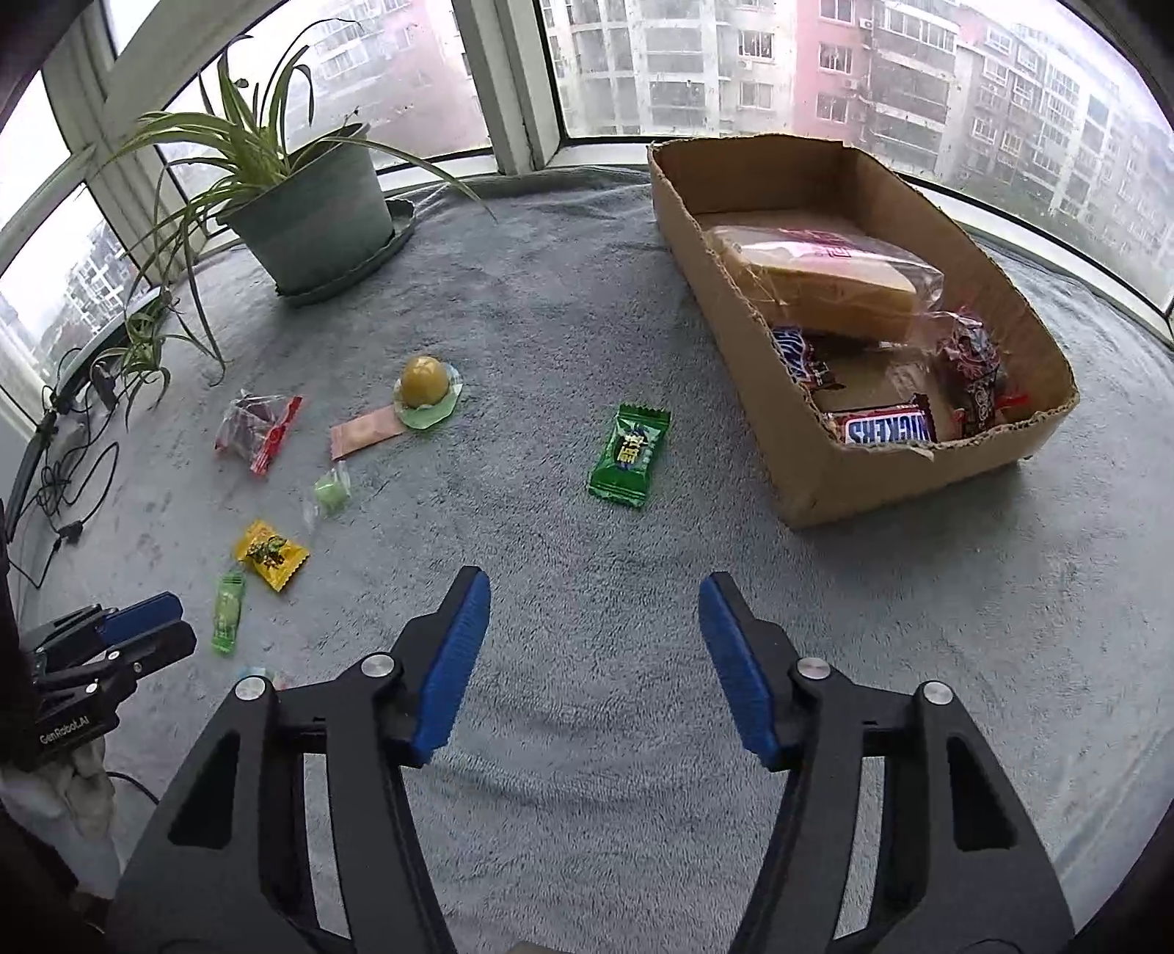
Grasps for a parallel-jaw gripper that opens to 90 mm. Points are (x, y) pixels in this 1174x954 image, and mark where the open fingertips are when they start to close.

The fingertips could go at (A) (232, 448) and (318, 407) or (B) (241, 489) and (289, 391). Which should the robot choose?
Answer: B

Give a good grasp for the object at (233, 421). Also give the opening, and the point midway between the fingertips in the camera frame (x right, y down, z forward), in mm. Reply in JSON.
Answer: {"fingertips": [[229, 467], [280, 389]], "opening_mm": 65, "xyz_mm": [-226, -25, 244]}

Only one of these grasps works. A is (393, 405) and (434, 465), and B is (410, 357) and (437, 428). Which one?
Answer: B

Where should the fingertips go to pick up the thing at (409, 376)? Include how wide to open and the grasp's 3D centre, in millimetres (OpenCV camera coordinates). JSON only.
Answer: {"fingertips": [[423, 354], [427, 429]], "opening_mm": 59, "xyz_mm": [-90, -41, 235]}

